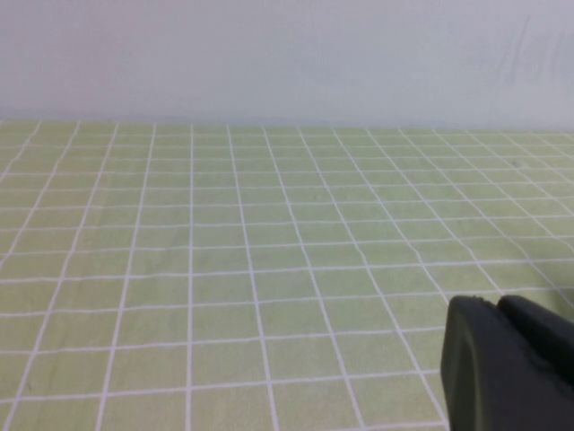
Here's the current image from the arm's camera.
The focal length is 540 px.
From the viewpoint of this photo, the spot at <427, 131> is 82.3 centimetres away.
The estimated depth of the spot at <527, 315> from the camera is 10.0 centimetres.
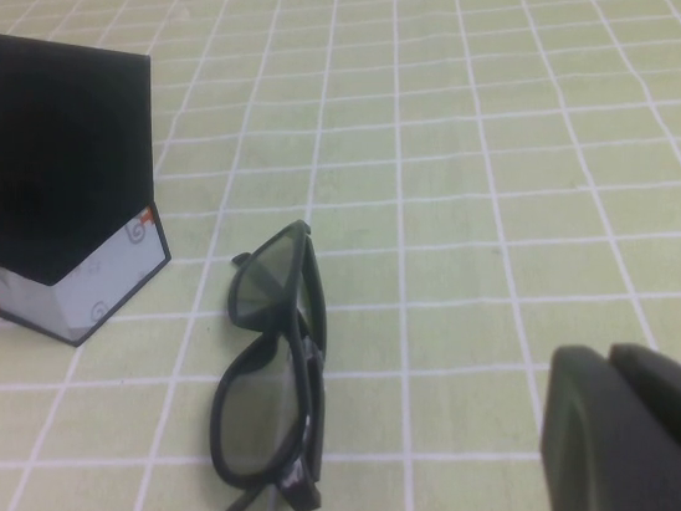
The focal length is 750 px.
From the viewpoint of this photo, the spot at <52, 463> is 28.8 centimetres away.
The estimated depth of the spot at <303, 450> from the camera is 26.1 centimetres.
